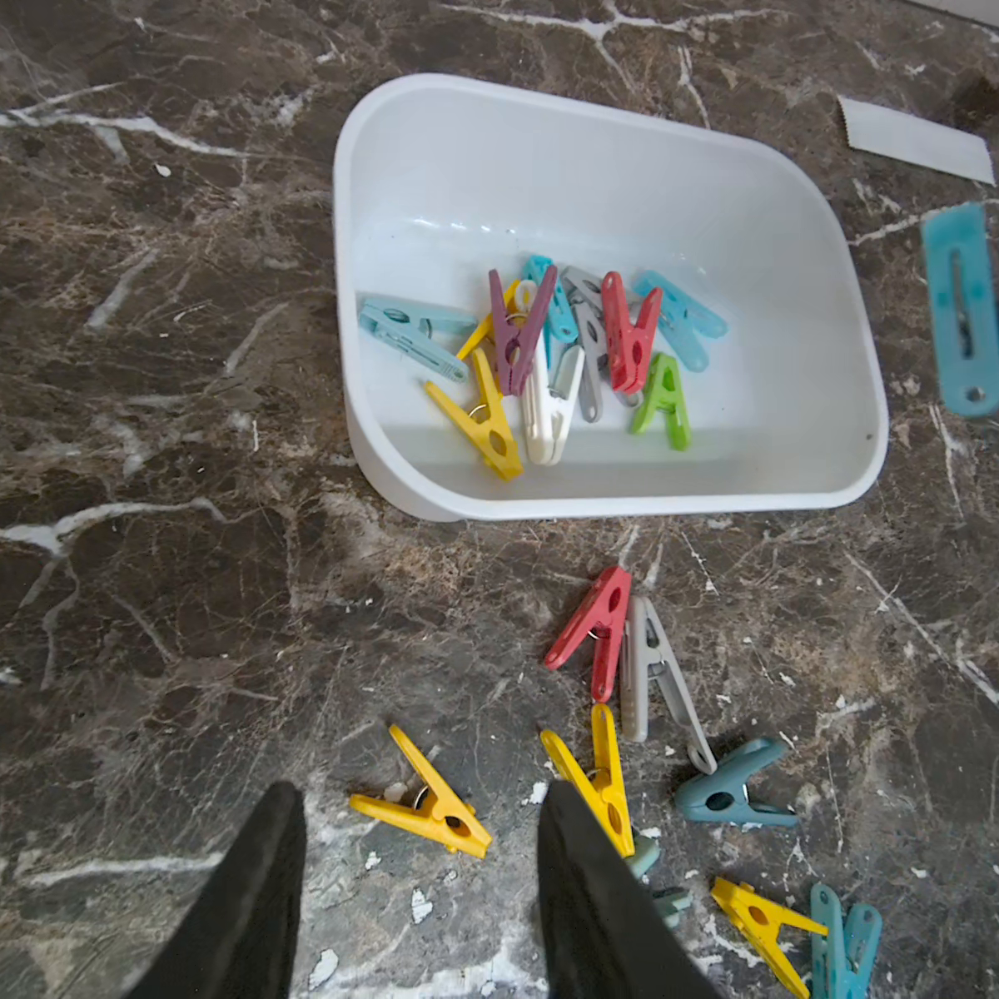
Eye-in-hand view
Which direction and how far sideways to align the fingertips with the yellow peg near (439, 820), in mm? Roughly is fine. right 8 mm
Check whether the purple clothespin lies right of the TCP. yes
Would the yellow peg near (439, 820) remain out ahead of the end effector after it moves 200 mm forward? no
